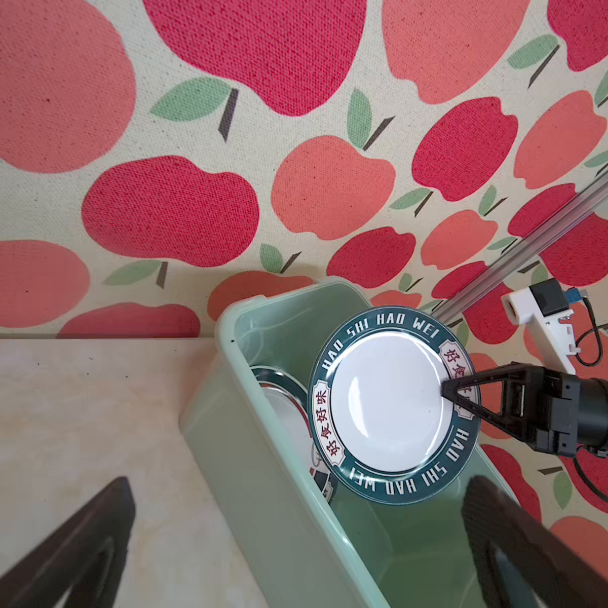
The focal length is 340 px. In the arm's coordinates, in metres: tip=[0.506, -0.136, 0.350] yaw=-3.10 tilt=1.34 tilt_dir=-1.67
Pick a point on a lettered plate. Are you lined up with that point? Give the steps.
Lettered plate: pixel (393, 435)
Where the gripper would land if it went straight down: below the image
Gap right in the image ~ 0.206 m
Gap up in the image ~ 0.134 m
Image right, in the arm's axes = (cos(yaw), sin(yaw)) = (cos(-3.10), sin(-3.10)) = (-0.999, -0.042)
Image up, in the arm's axes = (-sin(yaw), cos(yaw)) = (0.042, -0.999)
Move = gap right * image right + gap up * image up = 0.206 * (-0.999, -0.042) + 0.134 * (0.042, -0.999) = (-0.200, -0.143) m
Target = tip + move = (0.506, -0.136) + (-0.200, -0.143) = (0.306, -0.279) m
Distance to move = sqrt((-0.200)**2 + (-0.143)**2) = 0.246 m
Lined up (within 0.02 m)? 0.246 >= 0.02, so no
